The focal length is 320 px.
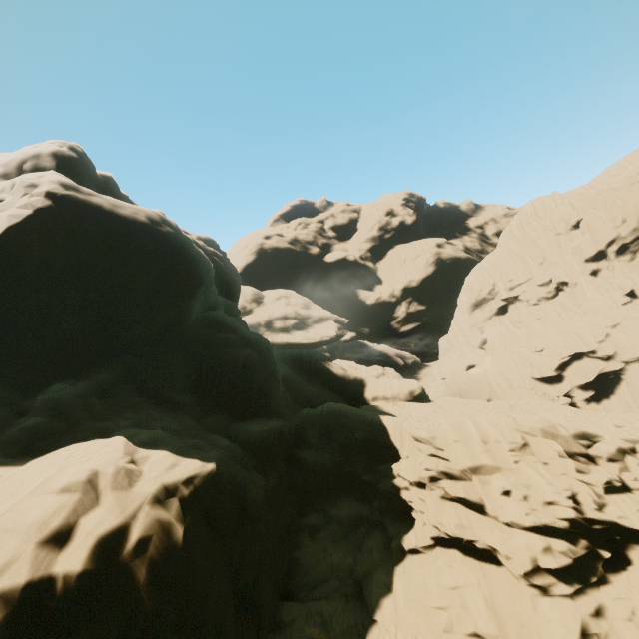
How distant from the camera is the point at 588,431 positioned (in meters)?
14.6

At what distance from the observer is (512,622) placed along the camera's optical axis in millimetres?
9125

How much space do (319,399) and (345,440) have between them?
12565 mm

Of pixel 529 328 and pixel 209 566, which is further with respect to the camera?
pixel 529 328

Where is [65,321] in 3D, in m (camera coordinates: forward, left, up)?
(17.69, 14.07, -0.14)

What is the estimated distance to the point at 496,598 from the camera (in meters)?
9.72

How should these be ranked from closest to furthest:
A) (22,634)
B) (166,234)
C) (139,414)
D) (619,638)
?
(22,634) → (619,638) → (139,414) → (166,234)

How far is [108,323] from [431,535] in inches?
751

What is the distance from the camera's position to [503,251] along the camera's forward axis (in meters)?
70.6

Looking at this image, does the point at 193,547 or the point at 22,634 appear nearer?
the point at 22,634

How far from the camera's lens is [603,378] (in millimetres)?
42219

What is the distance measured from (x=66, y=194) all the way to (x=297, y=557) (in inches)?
975

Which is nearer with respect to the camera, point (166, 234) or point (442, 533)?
point (442, 533)

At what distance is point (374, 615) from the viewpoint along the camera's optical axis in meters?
10.1

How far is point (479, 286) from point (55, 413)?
236ft

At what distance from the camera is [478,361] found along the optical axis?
6069cm

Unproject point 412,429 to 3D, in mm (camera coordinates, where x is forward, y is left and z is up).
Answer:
(15586, -4554, -5382)

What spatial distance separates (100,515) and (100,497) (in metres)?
0.57

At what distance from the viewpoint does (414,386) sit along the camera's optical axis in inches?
1419

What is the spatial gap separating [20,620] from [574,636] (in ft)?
43.5

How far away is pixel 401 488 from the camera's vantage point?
46.4ft

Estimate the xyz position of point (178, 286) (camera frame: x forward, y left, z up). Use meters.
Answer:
(22.22, 9.82, 2.33)

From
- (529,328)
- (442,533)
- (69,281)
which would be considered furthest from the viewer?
(529,328)
